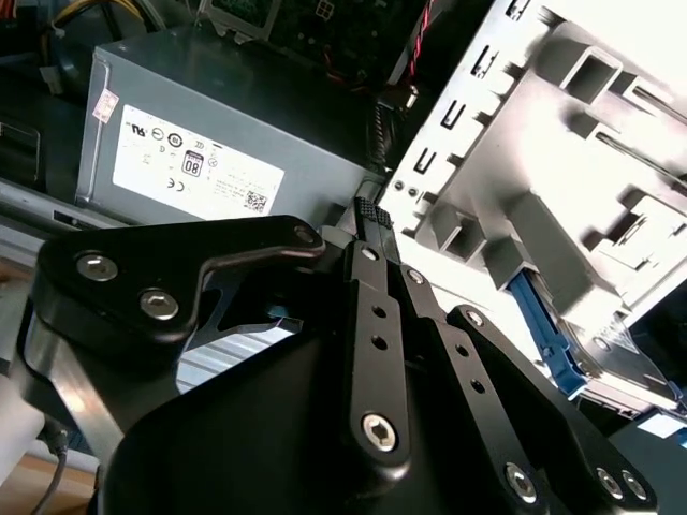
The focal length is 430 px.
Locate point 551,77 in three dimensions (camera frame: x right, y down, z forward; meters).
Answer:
(0.148, -0.125, 0.296)

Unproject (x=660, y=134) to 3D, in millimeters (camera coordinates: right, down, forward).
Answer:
(253, -96, 333)

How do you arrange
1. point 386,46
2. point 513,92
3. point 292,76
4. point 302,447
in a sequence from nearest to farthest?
point 302,447, point 292,76, point 386,46, point 513,92

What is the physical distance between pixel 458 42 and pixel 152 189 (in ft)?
0.517

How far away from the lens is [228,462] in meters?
0.057

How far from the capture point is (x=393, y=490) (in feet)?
0.209

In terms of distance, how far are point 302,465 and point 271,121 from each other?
16.5 centimetres

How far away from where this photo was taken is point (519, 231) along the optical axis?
356mm

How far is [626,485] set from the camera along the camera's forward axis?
80mm

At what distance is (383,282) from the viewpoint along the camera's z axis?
0.114 m

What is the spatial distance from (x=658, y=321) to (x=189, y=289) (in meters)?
1.806

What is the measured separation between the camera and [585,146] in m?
0.342

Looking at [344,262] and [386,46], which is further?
[386,46]

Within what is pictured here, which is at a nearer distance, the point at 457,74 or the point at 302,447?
the point at 302,447

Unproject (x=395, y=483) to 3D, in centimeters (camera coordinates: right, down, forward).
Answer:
(0.8, 3.3, 6.1)

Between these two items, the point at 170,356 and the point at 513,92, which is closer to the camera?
the point at 170,356

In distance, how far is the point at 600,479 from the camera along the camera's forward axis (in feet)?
0.255

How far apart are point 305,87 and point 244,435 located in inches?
9.64

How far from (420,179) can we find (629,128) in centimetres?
24.9

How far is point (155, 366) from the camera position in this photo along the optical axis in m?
0.070

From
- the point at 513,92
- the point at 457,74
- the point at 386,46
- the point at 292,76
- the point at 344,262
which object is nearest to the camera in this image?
the point at 344,262

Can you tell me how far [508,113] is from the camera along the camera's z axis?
332 mm

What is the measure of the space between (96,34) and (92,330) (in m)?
0.332
